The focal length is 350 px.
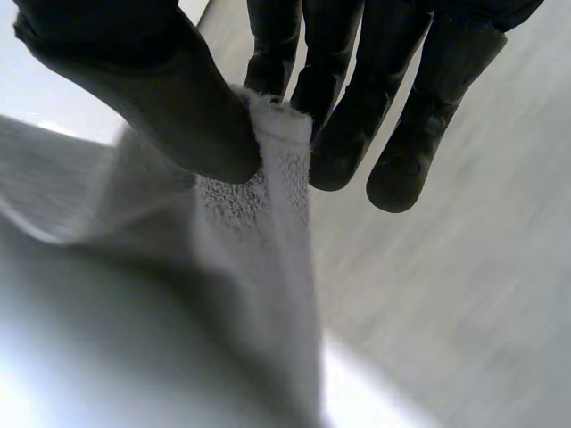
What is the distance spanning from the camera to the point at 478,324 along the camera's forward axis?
0.539 metres

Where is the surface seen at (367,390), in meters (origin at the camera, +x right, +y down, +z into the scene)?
(0.146, 0.308, 0.600)

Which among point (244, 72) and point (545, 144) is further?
point (244, 72)

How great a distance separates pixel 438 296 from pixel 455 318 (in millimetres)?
41

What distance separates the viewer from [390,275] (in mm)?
614

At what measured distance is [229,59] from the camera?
0.873 metres

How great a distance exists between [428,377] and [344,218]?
301 mm

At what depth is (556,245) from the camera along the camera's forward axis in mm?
509

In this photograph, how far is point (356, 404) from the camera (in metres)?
0.570

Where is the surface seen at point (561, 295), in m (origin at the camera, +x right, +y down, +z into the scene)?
(0.399, 0.121, 0.497)

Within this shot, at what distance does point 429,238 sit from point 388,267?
0.281 ft

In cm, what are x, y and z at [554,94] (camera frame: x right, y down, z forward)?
(42.2, -18.2, 54.0)

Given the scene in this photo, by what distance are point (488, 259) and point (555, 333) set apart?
128 millimetres

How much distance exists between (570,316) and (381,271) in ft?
0.880

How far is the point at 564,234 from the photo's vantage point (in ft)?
1.661

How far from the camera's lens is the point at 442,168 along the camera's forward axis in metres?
0.601

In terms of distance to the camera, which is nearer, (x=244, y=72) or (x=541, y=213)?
(x=541, y=213)

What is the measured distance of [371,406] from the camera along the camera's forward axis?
59.0cm

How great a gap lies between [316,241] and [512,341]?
353 mm

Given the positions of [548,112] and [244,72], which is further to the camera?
[244,72]

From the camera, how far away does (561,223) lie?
510 mm
